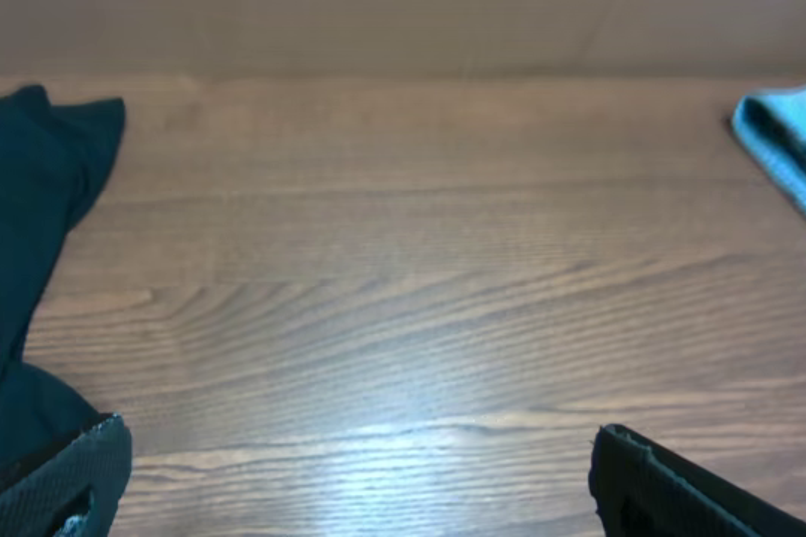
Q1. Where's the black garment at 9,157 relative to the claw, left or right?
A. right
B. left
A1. B.

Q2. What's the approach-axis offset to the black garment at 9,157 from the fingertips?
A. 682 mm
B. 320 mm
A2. B.

